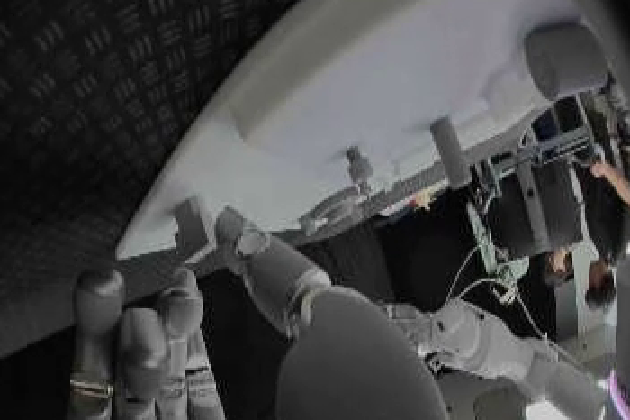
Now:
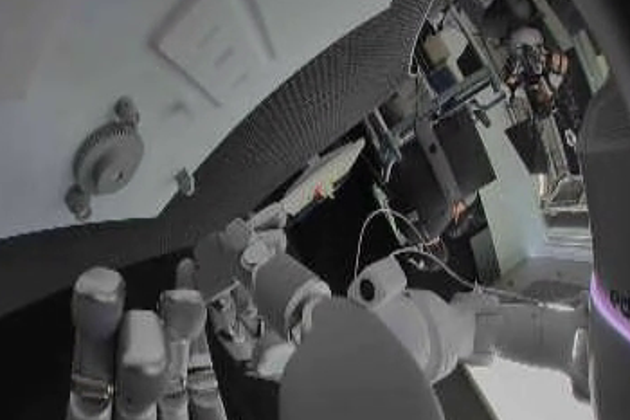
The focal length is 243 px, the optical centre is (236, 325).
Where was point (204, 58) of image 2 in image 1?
[410, 164]
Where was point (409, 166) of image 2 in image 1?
[507, 204]
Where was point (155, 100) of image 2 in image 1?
[374, 176]
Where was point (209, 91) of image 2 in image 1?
[400, 174]
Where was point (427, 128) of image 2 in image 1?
[527, 172]
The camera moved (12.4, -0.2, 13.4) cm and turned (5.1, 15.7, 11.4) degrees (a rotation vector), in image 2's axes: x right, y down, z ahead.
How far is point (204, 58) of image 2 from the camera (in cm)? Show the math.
Match in image 1: (410, 164)
Lens distortion: too large to triangulate
Estimated depth ≈ 13.3 cm
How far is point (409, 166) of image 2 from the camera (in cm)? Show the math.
Match in image 1: (507, 204)
Lens distortion: too large to triangulate
Estimated depth ≈ 98.7 cm
